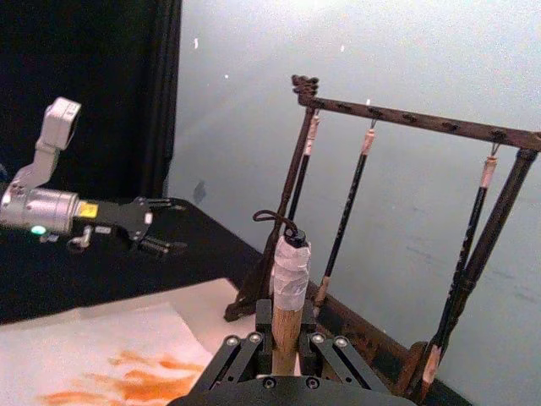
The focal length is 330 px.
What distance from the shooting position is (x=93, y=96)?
3.072ft

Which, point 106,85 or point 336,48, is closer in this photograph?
point 336,48

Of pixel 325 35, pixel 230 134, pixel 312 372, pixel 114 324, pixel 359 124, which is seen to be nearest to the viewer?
pixel 312 372

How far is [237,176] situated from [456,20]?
0.536 m

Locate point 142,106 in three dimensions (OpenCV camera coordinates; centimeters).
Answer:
(-39.1, -29.8, 102.7)

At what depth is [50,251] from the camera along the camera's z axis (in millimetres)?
577

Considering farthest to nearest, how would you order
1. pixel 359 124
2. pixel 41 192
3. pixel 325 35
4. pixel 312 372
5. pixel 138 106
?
pixel 138 106
pixel 325 35
pixel 359 124
pixel 41 192
pixel 312 372

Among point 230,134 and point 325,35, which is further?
point 230,134

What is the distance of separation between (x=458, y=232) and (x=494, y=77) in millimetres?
204

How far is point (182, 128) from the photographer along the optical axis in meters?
1.034

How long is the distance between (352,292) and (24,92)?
0.922m

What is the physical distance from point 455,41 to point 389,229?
11.12 inches

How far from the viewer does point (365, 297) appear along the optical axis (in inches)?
22.31

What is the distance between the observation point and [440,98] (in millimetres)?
465

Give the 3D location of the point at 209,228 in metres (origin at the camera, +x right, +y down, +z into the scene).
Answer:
(-0.148, 0.064, 0.835)

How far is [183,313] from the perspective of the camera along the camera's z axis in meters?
0.499

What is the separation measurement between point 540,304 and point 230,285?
1.462 feet

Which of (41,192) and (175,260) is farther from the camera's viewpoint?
(175,260)

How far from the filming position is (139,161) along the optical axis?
1.061 meters

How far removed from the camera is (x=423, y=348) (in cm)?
32.8

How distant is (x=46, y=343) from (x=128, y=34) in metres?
0.868

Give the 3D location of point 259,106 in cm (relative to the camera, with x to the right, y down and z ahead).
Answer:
(-2.1, -22.1, 75.6)

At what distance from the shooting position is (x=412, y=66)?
494mm
